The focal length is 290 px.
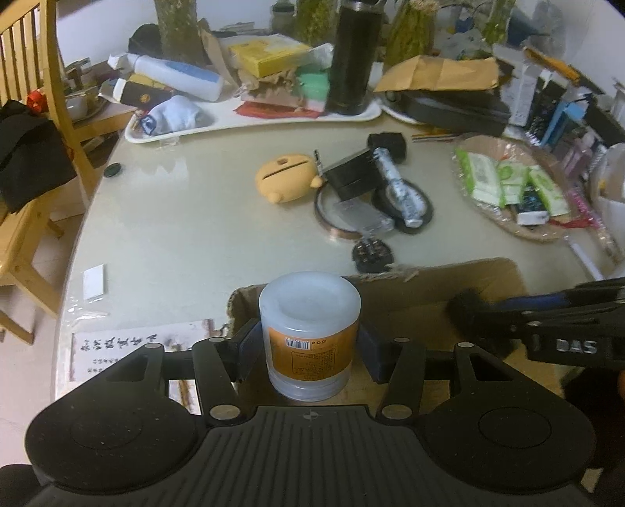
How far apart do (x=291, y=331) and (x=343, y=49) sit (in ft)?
1.364

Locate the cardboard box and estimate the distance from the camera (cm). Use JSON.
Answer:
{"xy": [488, 273], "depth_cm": 23.1}

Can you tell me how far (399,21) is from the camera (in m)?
0.434

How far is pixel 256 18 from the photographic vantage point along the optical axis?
0.692 m

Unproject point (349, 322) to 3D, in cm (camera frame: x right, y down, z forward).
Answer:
(1.8, 2.9, 13.2)

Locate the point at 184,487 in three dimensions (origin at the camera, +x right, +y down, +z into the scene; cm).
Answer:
(-2.2, 4.0, 3.6)

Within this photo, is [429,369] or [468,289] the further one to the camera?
[468,289]

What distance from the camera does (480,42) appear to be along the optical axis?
0.455 metres

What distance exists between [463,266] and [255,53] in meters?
0.401

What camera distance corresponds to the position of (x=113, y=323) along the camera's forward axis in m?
0.232

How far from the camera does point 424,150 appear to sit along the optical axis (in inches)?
16.19

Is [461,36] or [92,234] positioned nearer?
[92,234]

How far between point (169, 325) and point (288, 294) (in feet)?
0.515

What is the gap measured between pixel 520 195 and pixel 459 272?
21.1cm

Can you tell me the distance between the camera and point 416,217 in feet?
0.927

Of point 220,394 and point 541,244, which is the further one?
point 541,244

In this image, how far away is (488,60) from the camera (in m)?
0.338

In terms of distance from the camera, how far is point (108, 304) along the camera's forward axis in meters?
0.242
